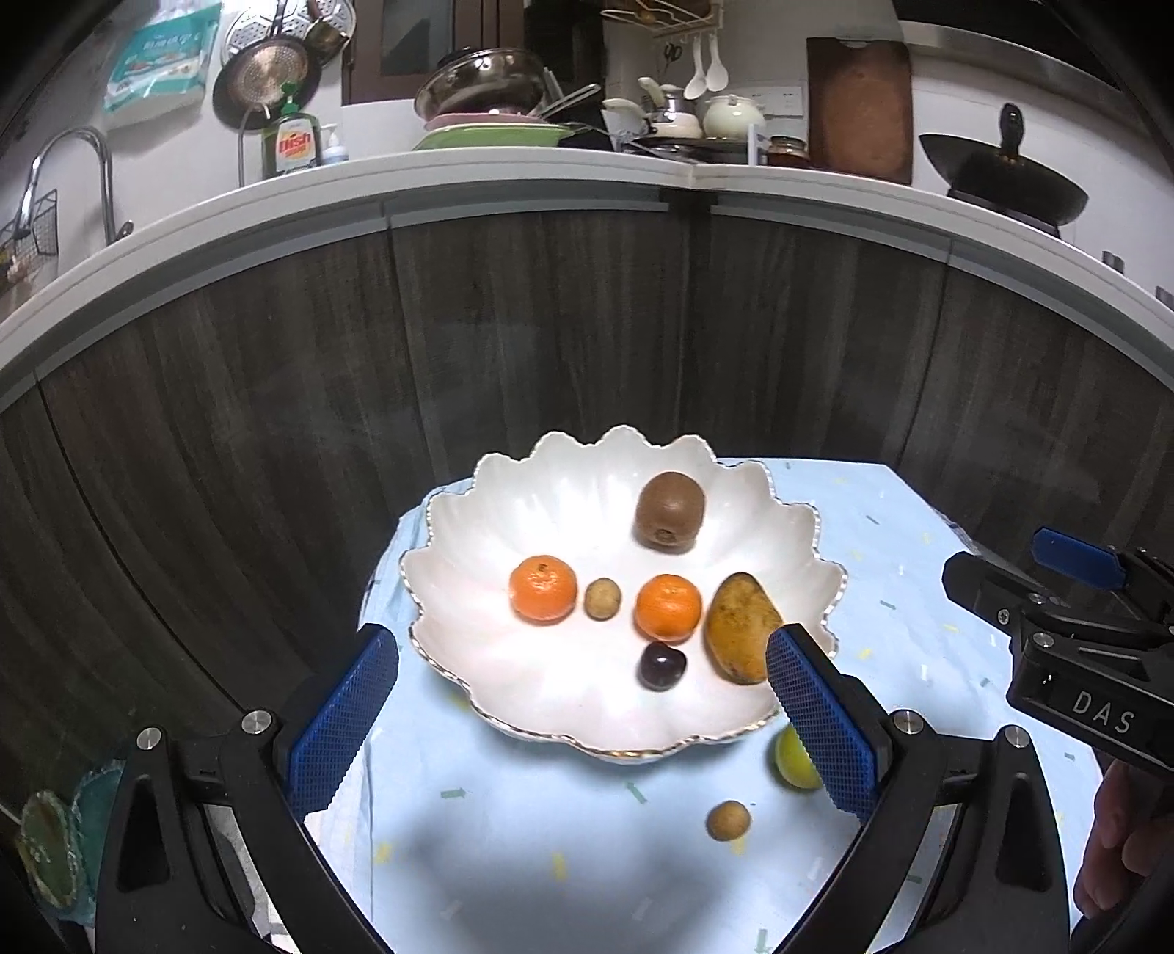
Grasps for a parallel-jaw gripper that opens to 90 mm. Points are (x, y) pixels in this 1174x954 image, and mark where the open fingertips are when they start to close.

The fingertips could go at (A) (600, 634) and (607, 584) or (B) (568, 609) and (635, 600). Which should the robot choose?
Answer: A

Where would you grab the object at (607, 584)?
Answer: [[603, 644], [619, 579]]

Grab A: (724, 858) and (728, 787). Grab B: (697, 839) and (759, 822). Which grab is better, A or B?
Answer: B

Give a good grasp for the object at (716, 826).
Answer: [[688, 832], [762, 812]]

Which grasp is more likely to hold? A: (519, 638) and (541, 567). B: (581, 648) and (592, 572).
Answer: A

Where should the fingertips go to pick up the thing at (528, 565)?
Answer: [[486, 595], [602, 590]]

